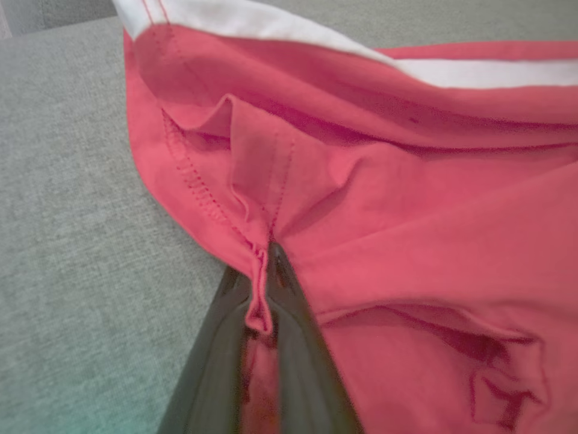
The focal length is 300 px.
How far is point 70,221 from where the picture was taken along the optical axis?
9.0 cm

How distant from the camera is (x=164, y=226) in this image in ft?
0.319

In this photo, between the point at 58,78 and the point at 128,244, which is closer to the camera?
the point at 128,244

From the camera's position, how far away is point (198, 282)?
0.092 m

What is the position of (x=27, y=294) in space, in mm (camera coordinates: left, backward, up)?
(79, -78, -23)

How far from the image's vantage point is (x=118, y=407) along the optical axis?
73mm

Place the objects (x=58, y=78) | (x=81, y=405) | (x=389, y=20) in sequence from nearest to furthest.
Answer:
(x=81, y=405)
(x=58, y=78)
(x=389, y=20)

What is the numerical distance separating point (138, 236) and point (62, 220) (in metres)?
0.026

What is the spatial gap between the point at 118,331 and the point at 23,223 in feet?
0.161

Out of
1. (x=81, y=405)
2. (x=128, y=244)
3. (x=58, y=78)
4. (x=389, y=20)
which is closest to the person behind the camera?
(x=81, y=405)

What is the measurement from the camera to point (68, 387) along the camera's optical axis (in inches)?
2.82

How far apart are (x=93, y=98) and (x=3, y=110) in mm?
34

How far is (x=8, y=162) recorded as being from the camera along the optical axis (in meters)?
0.094

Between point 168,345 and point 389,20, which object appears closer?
point 168,345

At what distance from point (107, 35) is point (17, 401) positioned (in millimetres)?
153

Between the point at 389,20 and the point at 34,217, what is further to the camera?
the point at 389,20

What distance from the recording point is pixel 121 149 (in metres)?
0.106

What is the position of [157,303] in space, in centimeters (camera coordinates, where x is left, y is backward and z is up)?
(4.1, -8.7, -2.7)

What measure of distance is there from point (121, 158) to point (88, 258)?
0.130 ft

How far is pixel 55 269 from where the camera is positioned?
83 mm

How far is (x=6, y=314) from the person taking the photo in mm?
74

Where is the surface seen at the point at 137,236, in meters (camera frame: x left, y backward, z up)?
(0.051, -0.094, -0.006)

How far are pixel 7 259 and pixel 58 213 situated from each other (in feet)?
0.067
